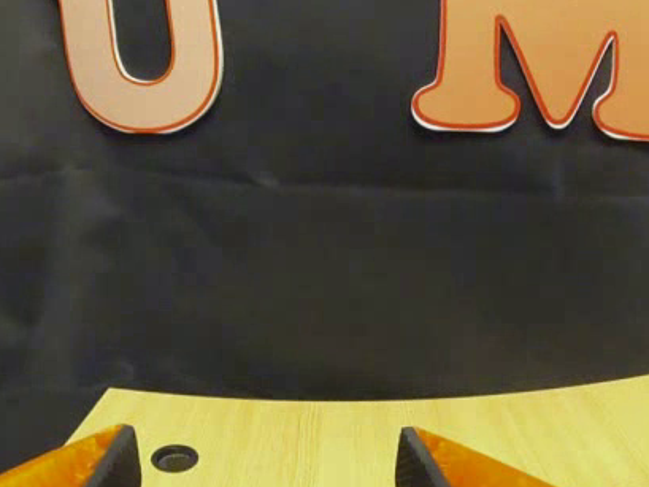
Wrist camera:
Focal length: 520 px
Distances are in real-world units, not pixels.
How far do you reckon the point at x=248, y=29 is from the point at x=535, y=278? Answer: 0.503 meters
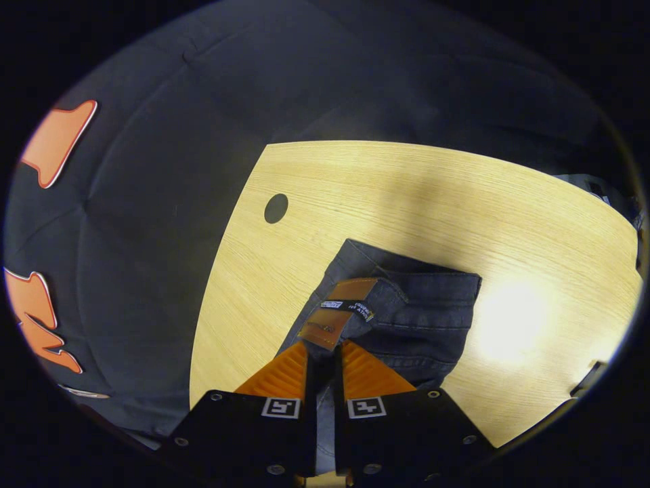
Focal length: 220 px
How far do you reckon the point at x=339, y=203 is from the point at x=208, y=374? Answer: 0.471 meters
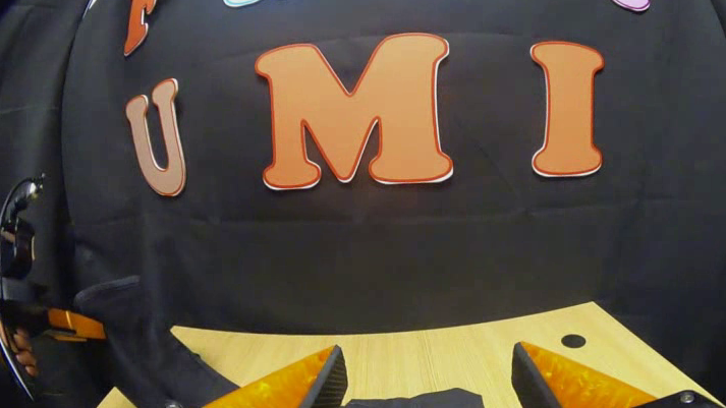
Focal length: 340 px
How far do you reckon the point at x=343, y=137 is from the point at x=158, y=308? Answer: 0.771 meters
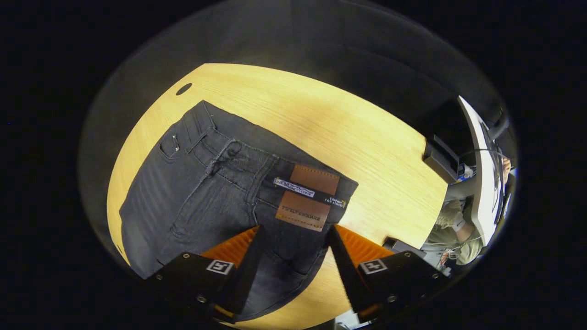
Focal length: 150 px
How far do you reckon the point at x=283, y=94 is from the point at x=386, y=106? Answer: 0.201 meters
